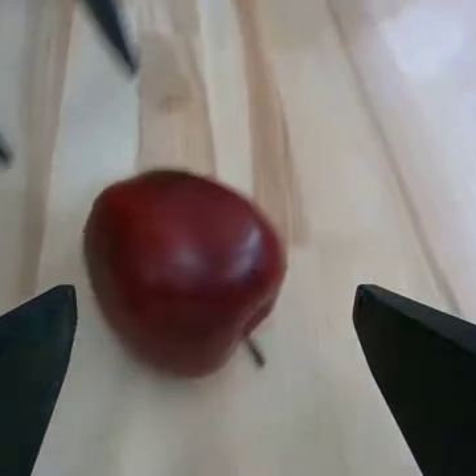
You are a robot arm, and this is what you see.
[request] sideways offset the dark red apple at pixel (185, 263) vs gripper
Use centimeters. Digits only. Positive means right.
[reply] -1.1
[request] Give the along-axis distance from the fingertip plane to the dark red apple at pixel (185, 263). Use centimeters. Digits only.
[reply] 2.5
